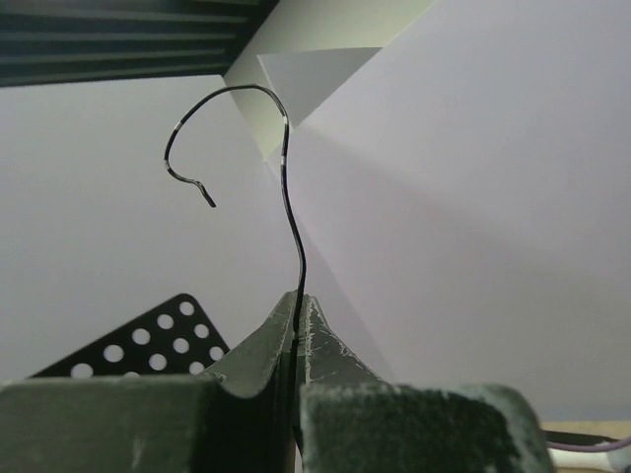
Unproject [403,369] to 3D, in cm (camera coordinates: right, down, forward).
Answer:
(24.2, 38.2, 113.1)

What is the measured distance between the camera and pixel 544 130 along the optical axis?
701mm

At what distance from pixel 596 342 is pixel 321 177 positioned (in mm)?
733

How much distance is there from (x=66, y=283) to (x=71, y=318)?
0.066 metres

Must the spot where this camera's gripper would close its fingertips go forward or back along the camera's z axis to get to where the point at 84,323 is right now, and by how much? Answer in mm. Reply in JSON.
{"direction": "forward", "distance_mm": 541}

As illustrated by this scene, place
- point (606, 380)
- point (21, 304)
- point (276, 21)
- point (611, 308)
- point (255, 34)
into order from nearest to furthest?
point (21, 304) < point (611, 308) < point (606, 380) < point (276, 21) < point (255, 34)

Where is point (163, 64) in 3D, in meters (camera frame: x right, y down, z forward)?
(-1.136, -1.255, 2.728)

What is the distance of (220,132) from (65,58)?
180.3 cm

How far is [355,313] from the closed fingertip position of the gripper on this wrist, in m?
1.027

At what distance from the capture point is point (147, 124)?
932 millimetres

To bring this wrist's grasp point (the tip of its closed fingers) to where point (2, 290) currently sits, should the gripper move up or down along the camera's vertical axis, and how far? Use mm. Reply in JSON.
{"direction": "down", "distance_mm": 59}

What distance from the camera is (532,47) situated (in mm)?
666

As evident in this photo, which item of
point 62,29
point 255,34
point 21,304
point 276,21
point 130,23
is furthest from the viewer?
point 255,34

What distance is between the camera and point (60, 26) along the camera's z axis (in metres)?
1.995

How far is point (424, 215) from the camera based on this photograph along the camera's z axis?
0.907 m

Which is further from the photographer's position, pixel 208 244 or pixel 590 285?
pixel 208 244

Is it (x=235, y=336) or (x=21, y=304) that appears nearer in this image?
(x=21, y=304)

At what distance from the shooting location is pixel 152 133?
934 millimetres

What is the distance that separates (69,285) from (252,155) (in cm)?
59.8

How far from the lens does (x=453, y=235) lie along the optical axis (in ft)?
2.896

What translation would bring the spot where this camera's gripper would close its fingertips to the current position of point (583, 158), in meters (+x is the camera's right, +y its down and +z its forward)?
(0.477, -0.171, 0.533)

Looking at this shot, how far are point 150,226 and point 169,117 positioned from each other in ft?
1.047

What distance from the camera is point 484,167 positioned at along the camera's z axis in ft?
2.585

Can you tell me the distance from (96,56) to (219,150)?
1884 mm

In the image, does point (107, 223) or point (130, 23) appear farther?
point (130, 23)

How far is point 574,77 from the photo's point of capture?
2.124ft

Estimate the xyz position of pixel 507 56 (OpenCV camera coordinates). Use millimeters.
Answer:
(338, -334, 693)
